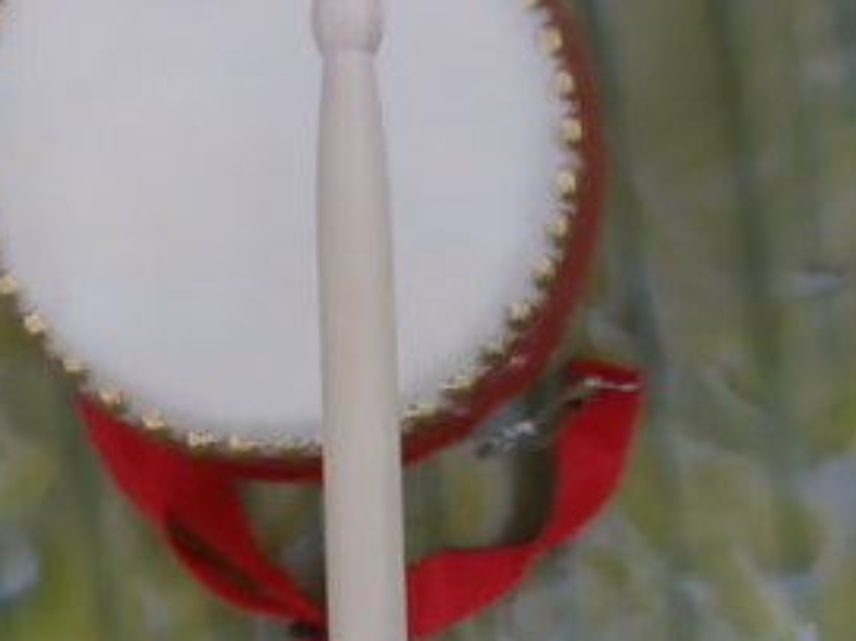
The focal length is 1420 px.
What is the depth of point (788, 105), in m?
0.47
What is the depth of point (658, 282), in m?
0.48
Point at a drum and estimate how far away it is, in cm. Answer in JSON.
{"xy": [150, 61], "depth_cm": 37.6}
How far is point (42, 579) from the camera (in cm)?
50.9
